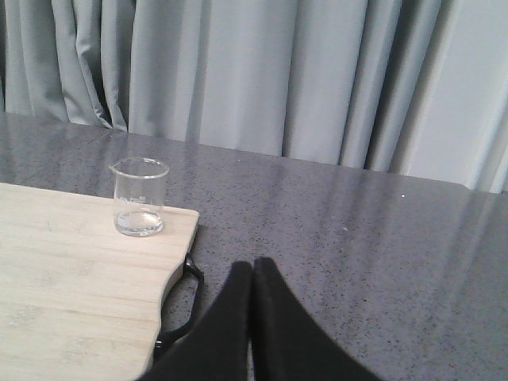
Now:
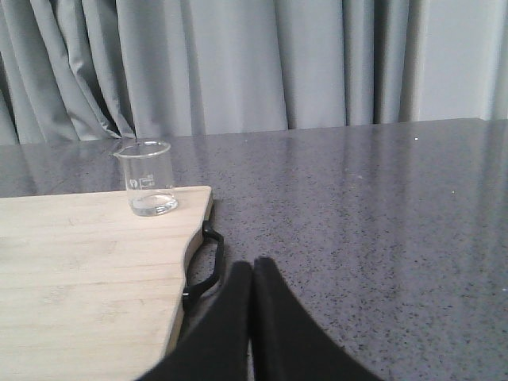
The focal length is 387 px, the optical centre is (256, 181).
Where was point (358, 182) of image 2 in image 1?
[342, 234]
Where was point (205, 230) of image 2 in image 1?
[186, 264]
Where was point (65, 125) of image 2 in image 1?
[57, 103]
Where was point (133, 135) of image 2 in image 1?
[125, 128]
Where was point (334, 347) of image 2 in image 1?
on the gripper
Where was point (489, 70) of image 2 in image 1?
[483, 142]
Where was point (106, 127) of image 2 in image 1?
[99, 115]
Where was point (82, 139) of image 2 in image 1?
[71, 121]
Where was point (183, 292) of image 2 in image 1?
[157, 340]
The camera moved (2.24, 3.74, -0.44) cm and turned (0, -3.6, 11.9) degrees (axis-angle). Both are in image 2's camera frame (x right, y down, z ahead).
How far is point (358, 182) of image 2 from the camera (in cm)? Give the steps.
In image 1: (342, 234)
Lens distortion: small
Without the rotation = (342, 234) rotated by (0, 3.6, -11.9) degrees = (377, 213)
Shift in y = 213 − 182 = 31 px
Pixels from centre = 213 − 181 = 32 px
Depth = (focal length × move down − pixels from centre × move ahead) / shift = (387 × 3.74 − 32 × (-0.44)) / 31 = (1447.38 − (-14.08)) / 31 = 1461.46 / 31 = 47.1 cm
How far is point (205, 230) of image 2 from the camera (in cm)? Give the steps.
In image 1: (186, 264)
Lens distortion: small
Without the rotation = (186, 264) rotated by (0, 3.6, -11.9) degrees = (229, 273)
Shift in y = 273 − 230 = 43 px
Pixels from centre = 273 − 181 = 92 px
Depth = (focal length × move down − pixels from centre × move ahead) / shift = (387 × 3.74 − 92 × (-0.44)) / 43 = (1447.38 − (-40.48)) / 43 = 1487.86 / 43 = 34.6 cm
